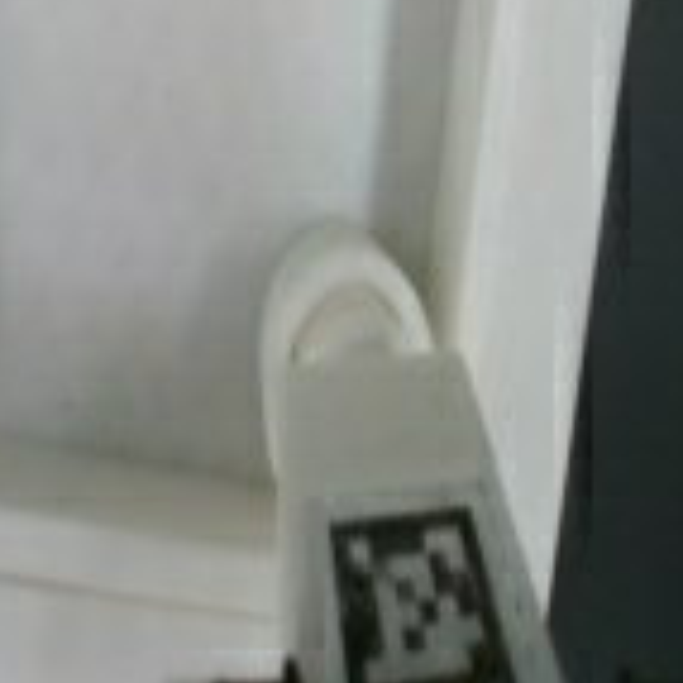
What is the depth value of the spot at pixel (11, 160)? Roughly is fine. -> Roughly 6in.
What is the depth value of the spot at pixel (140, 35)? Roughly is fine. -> Roughly 6in.
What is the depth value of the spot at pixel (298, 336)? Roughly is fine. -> Roughly 5in.
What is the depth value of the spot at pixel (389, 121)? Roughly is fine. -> Roughly 6in.
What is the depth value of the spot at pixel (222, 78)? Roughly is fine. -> Roughly 6in.
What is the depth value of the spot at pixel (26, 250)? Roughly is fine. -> Roughly 6in.
